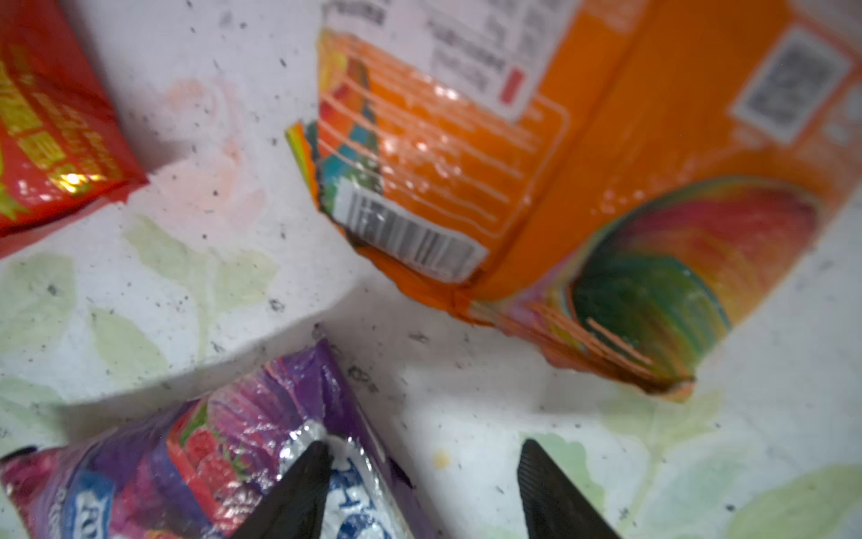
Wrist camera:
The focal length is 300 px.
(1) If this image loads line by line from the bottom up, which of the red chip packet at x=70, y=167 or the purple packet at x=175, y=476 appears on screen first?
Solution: the purple packet
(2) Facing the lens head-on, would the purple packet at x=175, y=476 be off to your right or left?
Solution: right
